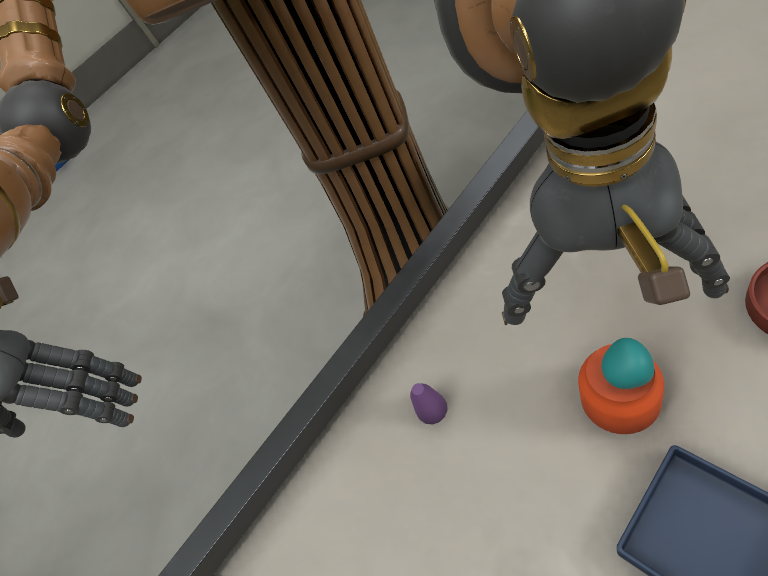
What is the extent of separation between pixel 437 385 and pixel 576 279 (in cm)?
24.6

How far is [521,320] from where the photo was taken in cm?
45.4

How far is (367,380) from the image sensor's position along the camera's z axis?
0.79 m

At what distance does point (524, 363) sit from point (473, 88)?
2001mm

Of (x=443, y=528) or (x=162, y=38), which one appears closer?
(x=443, y=528)

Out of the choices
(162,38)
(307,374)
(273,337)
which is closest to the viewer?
(307,374)

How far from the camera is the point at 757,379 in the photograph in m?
0.61

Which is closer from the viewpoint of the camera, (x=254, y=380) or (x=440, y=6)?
(x=440, y=6)

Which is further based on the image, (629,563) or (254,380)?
(254,380)

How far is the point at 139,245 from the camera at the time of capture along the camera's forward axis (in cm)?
265.3

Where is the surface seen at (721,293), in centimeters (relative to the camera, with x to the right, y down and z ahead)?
(25.4, 0.4, 40.9)

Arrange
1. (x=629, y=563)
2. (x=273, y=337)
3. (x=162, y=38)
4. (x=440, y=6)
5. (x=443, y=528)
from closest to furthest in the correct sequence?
(x=440, y=6) < (x=629, y=563) < (x=443, y=528) < (x=273, y=337) < (x=162, y=38)

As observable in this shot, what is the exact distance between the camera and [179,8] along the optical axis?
2.610ft

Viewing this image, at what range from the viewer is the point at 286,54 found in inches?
41.04

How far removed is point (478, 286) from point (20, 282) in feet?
9.42

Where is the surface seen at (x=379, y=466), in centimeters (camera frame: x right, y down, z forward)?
(-0.6, 23.4, 71.1)

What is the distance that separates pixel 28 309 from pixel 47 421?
756 millimetres

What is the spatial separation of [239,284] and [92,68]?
8.195ft

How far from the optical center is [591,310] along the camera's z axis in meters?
0.73

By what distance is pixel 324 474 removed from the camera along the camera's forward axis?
0.73 m

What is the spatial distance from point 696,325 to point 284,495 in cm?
57.5

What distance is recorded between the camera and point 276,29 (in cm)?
100.3

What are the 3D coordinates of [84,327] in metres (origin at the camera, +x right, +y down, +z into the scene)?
(-1.350, 0.178, 2.447)
